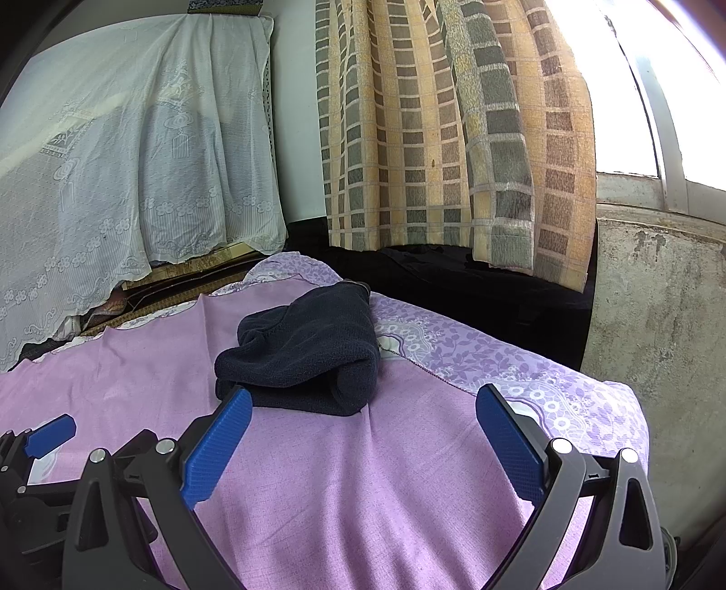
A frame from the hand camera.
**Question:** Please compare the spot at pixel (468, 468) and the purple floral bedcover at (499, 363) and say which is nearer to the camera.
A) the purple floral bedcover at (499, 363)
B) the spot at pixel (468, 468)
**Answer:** B

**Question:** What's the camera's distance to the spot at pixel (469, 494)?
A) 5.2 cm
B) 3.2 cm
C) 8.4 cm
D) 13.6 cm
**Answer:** D

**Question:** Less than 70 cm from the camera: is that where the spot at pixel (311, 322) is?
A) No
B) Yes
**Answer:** B

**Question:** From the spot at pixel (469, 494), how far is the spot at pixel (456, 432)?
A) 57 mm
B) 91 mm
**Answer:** A

